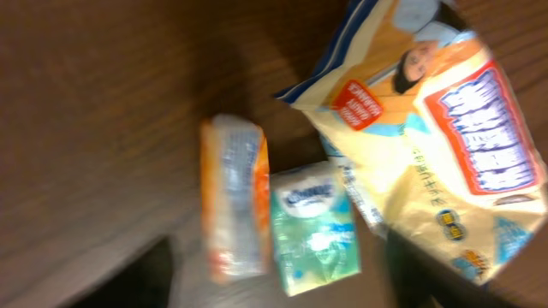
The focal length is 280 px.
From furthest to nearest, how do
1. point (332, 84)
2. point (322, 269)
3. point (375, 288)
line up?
point (375, 288) → point (322, 269) → point (332, 84)

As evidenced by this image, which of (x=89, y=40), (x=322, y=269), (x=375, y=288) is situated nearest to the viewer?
(x=89, y=40)

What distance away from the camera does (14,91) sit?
0.472 feet

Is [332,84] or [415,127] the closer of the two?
[332,84]

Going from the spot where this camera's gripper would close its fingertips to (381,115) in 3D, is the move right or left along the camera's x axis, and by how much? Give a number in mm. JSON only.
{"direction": "right", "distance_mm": 52}

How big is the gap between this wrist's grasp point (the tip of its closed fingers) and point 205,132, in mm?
81

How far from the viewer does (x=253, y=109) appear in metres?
0.176

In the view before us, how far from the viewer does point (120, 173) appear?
0.163 meters

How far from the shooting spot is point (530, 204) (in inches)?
6.70

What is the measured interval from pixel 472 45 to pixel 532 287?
279 millimetres

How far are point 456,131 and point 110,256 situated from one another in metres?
0.218

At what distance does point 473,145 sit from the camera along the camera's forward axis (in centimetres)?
16.0

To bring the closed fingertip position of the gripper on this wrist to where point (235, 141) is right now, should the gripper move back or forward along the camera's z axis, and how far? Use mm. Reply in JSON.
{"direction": "forward", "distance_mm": 47}

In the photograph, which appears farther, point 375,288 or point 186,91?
point 375,288

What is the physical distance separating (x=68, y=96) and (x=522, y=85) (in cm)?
33.0

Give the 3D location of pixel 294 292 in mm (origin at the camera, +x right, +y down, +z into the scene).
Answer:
(15, 91, 181)

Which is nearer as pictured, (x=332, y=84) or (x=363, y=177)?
(x=332, y=84)

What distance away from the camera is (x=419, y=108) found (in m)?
0.152

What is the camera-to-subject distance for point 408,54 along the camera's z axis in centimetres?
12.5

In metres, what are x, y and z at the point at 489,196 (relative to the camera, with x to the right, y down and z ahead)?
(0.137, 0.027, 0.173)

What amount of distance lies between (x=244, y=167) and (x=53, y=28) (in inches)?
4.86

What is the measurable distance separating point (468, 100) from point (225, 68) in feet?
0.444

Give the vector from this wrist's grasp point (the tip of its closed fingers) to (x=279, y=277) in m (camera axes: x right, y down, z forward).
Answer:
(0.006, 0.055, 0.105)

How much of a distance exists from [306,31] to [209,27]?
61 millimetres

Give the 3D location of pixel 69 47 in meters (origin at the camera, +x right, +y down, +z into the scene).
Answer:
(-0.108, -0.056, 0.147)

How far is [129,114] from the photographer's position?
15.9cm

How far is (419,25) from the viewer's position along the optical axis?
0.416 ft
